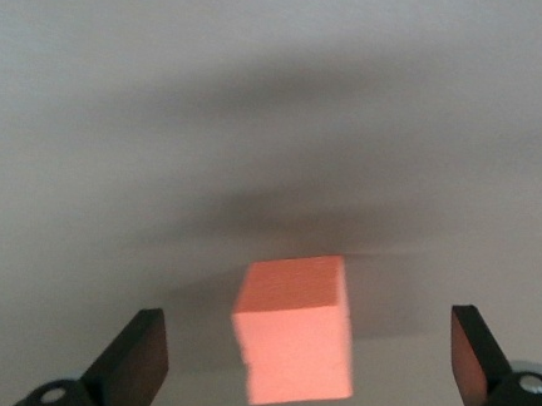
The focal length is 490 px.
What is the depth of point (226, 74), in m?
0.295
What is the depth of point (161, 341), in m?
0.145
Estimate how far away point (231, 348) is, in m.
0.347
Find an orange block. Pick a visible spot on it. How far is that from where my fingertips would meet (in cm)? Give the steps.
Where the fingertips would meet: pixel (309, 317), depth: about 16.4 cm
Orange block: pixel (290, 313), depth: about 27.5 cm
Forward = object depth - fingertip depth = 27.5 - 16.4 = 11.1 cm
Right of the fingertips: about -1.8 cm
Down from the fingertips: about 3.8 cm
Straight-line distance = sqrt(forward^2 + right^2 + down^2) = sqrt(11.1^2 + (-1.8)^2 + 3.8^2) = 11.9 cm
